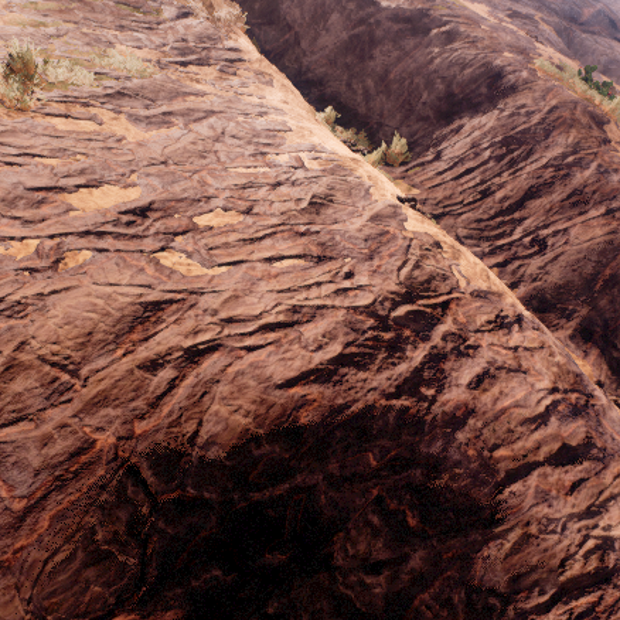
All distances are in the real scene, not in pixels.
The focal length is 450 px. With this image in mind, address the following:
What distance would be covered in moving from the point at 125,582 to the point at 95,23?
8.33 metres

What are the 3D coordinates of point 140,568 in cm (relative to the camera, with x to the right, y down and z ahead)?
(-114, 175, 287)

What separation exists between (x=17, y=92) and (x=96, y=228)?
2.29m

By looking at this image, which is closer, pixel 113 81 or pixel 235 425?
pixel 235 425

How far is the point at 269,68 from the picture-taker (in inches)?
344

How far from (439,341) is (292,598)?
2468 mm

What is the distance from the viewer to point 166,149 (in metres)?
5.45

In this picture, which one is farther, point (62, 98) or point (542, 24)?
point (542, 24)

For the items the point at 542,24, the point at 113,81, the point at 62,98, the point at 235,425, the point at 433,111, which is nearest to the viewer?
the point at 235,425

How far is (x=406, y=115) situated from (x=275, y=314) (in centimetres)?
873

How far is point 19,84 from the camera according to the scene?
5.11 m

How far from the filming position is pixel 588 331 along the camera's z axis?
745 centimetres

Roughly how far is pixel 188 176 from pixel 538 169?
273 inches

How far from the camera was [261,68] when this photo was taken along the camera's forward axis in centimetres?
856

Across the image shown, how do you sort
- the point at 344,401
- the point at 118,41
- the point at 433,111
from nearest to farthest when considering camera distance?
the point at 344,401 → the point at 118,41 → the point at 433,111

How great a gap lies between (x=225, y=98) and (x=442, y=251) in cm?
424

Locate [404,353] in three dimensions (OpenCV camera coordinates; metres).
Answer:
(0.81, 0.39, 4.02)

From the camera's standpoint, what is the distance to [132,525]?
2941mm

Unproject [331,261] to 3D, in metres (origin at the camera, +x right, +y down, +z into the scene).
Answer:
(0.21, -0.48, 4.66)

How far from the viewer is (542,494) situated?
3659mm

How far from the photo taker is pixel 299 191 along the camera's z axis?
5515mm

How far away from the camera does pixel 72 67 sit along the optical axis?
5.86 m
